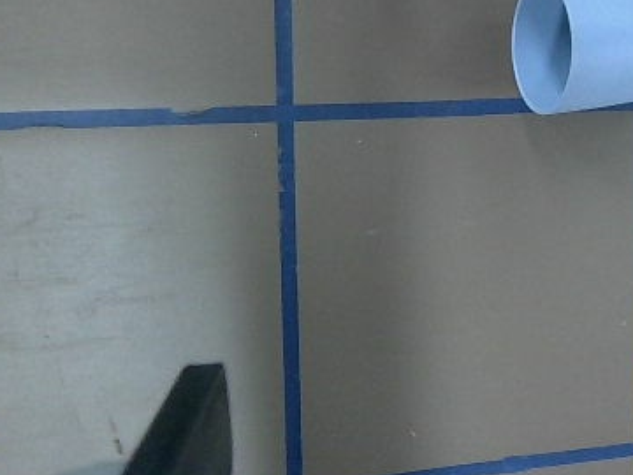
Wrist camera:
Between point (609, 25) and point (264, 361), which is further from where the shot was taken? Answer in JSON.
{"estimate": "point (264, 361)"}
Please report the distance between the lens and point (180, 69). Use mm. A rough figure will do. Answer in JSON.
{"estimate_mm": 467}
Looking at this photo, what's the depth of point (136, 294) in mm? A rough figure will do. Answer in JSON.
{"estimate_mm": 492}
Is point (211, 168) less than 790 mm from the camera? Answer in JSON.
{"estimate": true}
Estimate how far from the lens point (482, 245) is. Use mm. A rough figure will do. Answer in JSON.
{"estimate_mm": 510}
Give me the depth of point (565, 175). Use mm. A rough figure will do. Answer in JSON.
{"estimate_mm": 506}
